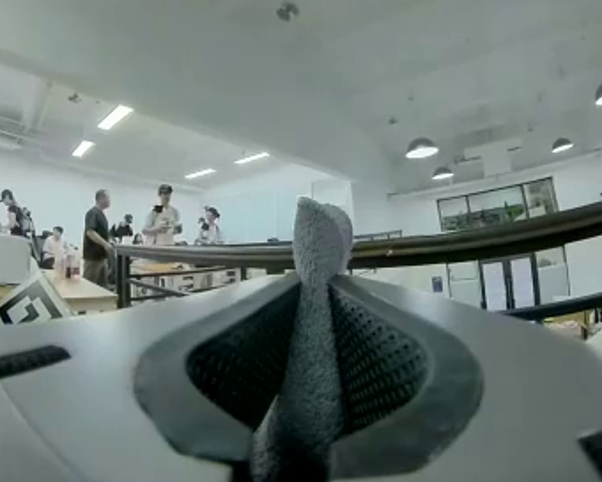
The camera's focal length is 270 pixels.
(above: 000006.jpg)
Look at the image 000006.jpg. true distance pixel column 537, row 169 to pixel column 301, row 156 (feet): 19
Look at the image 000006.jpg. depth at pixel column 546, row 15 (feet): 6
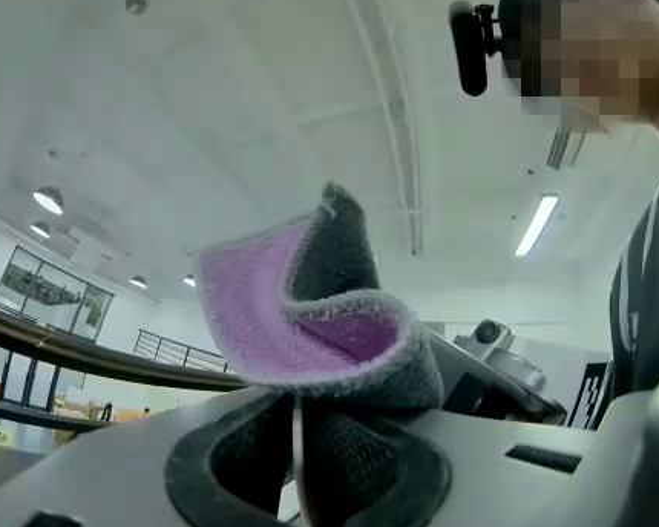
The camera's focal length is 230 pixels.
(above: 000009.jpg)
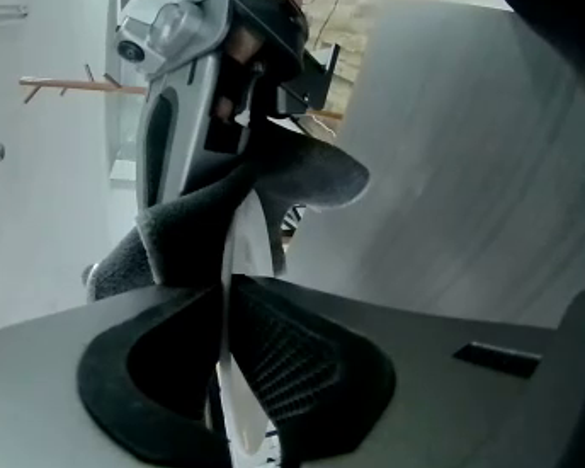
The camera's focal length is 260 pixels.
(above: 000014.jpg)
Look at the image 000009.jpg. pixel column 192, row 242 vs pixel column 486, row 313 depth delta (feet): 5
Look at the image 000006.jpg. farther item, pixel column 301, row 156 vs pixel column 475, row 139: pixel column 475, row 139
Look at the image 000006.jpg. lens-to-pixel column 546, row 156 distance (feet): 16
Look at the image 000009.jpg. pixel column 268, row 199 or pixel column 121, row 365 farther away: pixel column 268, row 199
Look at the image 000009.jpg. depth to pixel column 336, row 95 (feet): 7
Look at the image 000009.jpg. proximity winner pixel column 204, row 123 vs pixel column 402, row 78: pixel column 402, row 78
